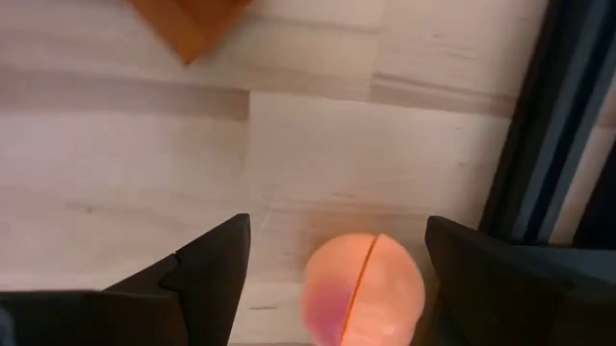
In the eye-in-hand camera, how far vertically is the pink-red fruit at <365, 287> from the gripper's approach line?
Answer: 1.3 inches down
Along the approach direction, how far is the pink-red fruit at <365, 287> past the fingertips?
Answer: approximately 0.3 inches
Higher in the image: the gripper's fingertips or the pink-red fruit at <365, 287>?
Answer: the gripper's fingertips
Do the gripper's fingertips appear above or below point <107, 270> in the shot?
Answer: above
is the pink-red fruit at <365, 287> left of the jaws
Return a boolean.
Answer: false
